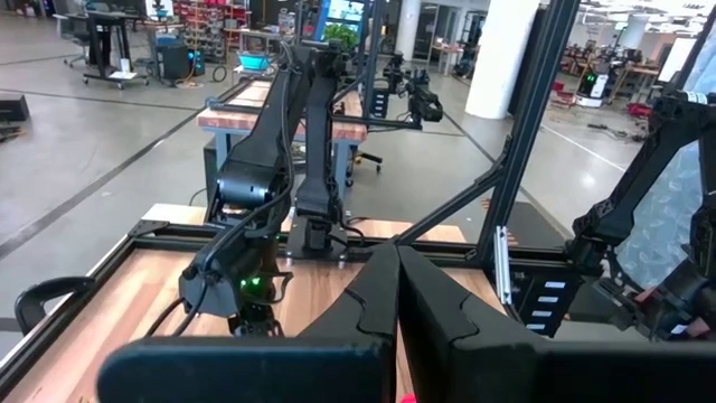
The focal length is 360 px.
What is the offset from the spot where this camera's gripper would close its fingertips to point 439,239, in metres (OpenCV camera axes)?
(0.177, 0.063, 0.751)

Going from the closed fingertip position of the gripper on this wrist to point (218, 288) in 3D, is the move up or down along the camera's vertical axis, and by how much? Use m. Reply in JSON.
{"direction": "down", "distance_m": 0.067}

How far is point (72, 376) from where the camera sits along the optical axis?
470mm

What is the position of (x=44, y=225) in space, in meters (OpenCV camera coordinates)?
(-1.929, 0.128, 2.187)

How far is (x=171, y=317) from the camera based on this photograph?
57.6 centimetres

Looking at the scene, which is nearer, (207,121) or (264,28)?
(207,121)

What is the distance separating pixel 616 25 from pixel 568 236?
398.5cm

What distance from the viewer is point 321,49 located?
525mm

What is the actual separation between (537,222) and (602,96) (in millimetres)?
3731

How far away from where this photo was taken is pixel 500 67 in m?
5.149

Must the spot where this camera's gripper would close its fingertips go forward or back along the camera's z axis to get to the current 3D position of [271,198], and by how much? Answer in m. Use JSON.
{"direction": "forward", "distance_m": 0.284}

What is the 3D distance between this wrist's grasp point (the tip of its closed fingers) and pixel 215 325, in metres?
0.548

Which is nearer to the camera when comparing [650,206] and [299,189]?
[299,189]

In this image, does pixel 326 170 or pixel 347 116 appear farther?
pixel 347 116

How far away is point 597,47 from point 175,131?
5750 millimetres

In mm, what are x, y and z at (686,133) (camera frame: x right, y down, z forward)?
(545, -118, 598)

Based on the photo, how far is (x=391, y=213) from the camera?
2783 mm

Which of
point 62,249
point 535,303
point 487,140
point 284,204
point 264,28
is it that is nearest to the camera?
point 284,204

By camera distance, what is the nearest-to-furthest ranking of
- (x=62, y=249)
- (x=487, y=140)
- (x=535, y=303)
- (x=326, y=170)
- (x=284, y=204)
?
(x=284, y=204) → (x=326, y=170) → (x=535, y=303) → (x=62, y=249) → (x=487, y=140)

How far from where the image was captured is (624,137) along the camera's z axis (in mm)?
5171

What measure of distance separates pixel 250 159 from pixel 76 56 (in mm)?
6987

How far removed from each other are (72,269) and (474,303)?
2393 millimetres

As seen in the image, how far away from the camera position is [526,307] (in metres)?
0.828

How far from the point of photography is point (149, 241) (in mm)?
720

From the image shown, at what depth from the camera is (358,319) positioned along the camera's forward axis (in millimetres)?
64

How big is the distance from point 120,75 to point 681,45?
24.605ft

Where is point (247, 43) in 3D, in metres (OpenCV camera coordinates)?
(-1.704, -2.447, 5.464)
